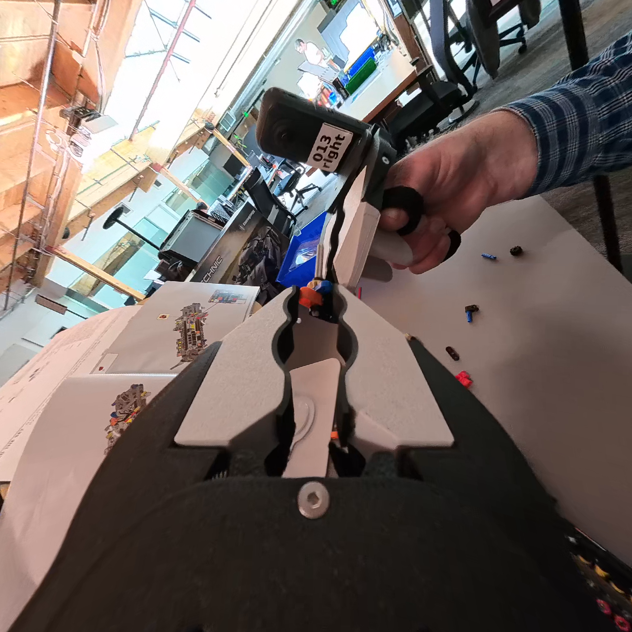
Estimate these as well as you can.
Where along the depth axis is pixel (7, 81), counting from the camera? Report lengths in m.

3.10 m

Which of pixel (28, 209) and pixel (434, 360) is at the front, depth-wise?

Pixel (434, 360)

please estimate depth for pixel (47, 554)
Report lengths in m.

0.24 m

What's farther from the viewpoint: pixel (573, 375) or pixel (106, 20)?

Pixel (106, 20)

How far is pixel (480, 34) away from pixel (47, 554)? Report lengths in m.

3.36 m

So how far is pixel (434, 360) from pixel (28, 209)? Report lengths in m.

7.14 m

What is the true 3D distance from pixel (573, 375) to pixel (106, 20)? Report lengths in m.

5.36 m

